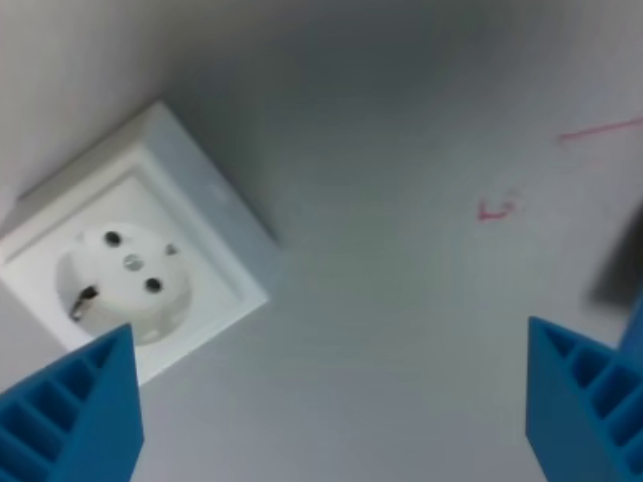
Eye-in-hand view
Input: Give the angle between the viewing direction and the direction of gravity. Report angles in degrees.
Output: approximately 22 degrees
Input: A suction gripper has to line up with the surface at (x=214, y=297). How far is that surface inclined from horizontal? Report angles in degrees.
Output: approximately 8 degrees
